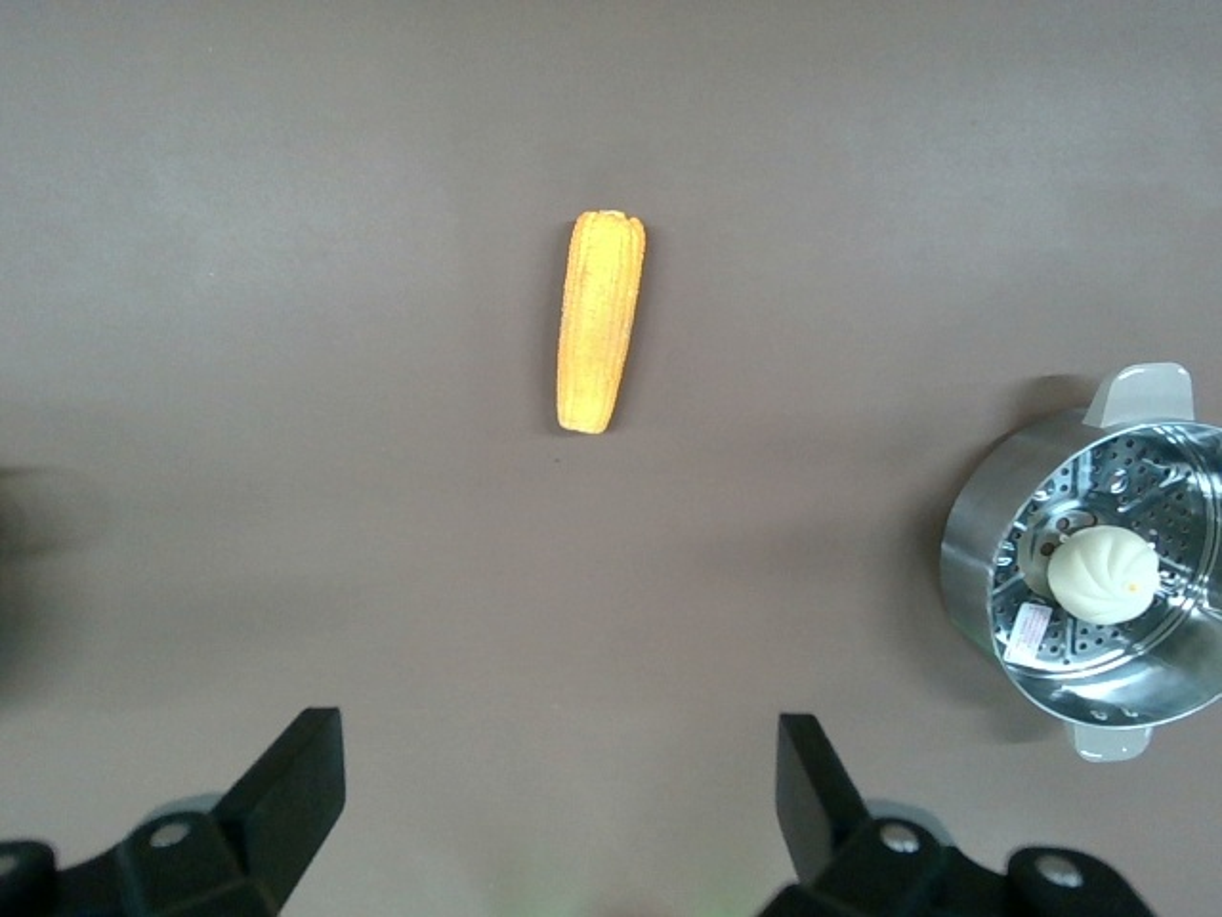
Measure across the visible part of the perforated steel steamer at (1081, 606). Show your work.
Actual size ≈ 26.8 cm
Edges: (1081, 411), (1081, 755)
Apparent size = 755 − 411 = 344 px
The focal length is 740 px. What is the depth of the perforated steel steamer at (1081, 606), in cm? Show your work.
Depth = focal length × actual size / apparent size = 740 × 26.8 / 344 = 57.7 cm
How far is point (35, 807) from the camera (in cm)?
62.0
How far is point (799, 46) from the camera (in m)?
0.517
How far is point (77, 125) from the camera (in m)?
0.506
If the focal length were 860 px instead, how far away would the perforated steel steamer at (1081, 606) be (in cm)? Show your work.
Depth = focal length × actual size / apparent size = 860 × 26.8 / 344 = 67.0 cm
